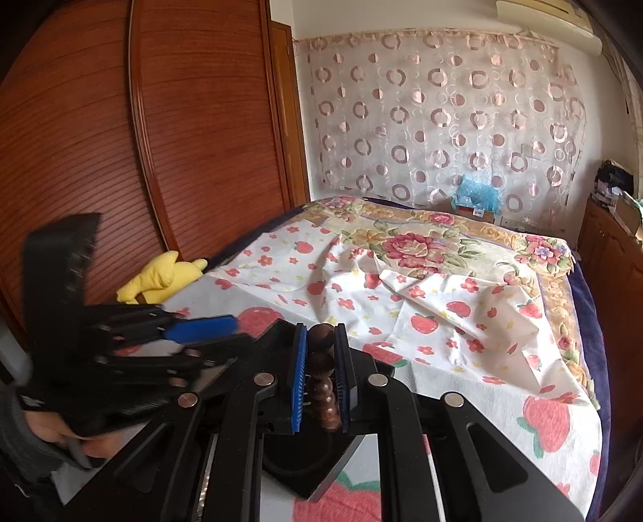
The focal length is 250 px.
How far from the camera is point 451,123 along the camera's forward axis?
1.368 m

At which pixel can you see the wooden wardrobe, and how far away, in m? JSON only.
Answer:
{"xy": [140, 140], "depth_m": 0.580}

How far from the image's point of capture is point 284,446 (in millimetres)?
170

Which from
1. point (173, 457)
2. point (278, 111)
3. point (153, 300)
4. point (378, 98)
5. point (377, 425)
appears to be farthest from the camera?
point (378, 98)

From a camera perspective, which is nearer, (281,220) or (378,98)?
(281,220)

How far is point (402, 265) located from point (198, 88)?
1.059m

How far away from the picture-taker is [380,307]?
0.693 m

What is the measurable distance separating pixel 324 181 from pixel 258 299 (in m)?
2.037

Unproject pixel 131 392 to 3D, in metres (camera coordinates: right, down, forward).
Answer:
(-0.096, 0.062, 0.087)

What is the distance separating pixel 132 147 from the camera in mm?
592

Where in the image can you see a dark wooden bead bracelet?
(321, 378)

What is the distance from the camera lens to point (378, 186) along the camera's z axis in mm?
1964

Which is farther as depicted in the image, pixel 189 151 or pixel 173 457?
pixel 189 151

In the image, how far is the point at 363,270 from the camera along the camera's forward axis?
0.823 metres

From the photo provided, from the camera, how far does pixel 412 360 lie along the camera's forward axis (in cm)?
24.5

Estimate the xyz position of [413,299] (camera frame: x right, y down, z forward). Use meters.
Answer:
(0.276, 0.085, 0.694)

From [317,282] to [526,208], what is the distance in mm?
1670

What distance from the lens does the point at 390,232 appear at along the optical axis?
1.099 m

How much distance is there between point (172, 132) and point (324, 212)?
819mm
